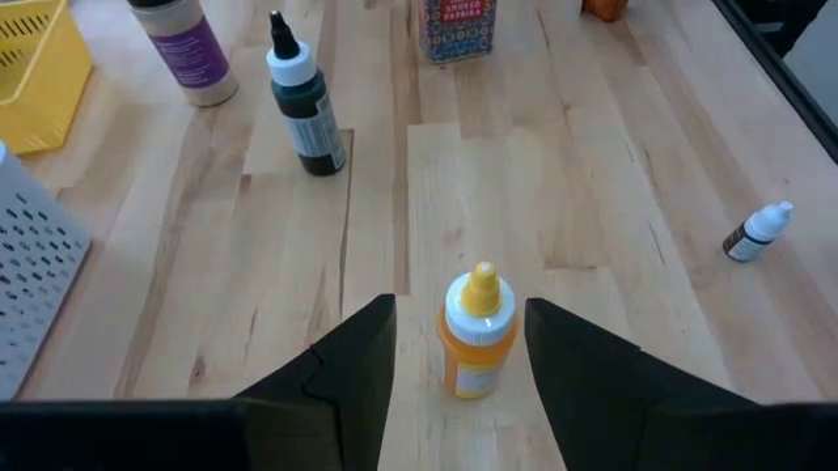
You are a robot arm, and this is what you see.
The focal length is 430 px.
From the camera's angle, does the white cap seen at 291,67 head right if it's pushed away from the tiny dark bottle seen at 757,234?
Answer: No
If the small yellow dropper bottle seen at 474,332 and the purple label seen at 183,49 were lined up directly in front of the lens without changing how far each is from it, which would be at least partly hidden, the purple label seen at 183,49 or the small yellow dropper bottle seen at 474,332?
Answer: The purple label
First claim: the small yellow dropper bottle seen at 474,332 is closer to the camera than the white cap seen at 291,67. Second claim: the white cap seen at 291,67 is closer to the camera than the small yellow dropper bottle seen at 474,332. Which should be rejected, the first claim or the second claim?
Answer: The second claim
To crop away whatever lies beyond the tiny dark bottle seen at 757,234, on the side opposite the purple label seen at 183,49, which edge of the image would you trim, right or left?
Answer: Right
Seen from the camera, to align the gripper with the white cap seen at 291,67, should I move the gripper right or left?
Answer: Left
